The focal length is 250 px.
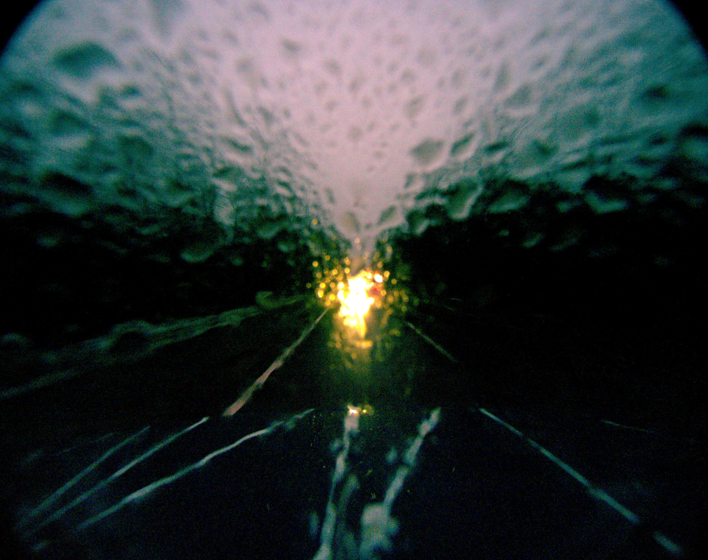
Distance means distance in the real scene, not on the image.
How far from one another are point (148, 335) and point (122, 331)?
3.95 feet

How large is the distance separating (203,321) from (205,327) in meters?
1.55

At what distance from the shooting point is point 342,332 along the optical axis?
8064mm

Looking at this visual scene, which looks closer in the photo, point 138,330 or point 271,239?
point 138,330

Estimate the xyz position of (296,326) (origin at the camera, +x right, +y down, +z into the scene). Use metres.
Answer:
(-2.31, 1.71, 9.71)

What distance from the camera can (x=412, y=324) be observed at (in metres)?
9.14

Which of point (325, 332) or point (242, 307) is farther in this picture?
point (242, 307)

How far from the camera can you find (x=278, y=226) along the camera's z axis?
31.1 m

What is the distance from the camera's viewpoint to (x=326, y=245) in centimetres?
5805

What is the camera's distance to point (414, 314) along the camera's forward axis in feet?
38.7

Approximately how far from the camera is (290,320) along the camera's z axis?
11.5 meters

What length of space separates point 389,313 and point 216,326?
7.79m

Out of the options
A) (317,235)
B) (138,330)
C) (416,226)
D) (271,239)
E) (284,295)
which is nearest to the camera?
(138,330)

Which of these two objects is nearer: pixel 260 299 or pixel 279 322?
pixel 279 322

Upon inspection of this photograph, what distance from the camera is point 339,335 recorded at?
7769mm

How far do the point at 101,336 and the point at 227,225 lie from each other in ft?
91.0

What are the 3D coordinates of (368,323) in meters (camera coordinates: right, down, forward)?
(0.50, 1.56, 9.64)

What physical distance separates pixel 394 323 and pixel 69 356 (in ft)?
30.7

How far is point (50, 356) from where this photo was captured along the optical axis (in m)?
6.54

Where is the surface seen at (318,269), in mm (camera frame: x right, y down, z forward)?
(-8567, -3100, 58315)

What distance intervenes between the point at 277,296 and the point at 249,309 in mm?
11197

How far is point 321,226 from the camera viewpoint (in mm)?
57549

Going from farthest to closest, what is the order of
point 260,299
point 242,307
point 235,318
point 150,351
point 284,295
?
point 284,295 → point 260,299 → point 242,307 → point 235,318 → point 150,351
